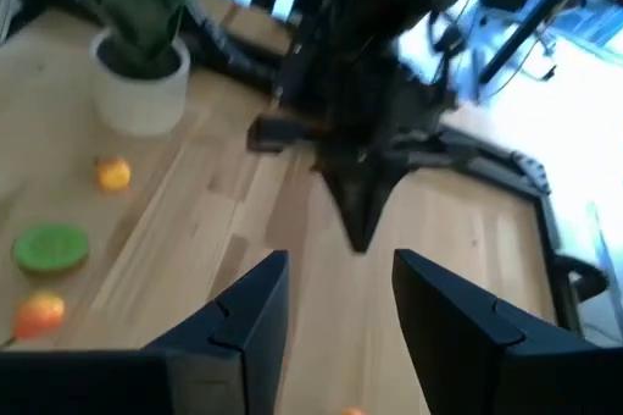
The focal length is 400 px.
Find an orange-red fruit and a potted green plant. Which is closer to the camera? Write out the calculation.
Orange-red fruit: at (38, 315), depth ~ 28.9 cm
Potted green plant: at (138, 79), depth ~ 40.2 cm
Comparison: 28.9 < 40.2
Answer: orange-red fruit
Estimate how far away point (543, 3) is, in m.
2.122
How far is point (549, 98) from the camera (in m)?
2.820
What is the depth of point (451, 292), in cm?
7.7
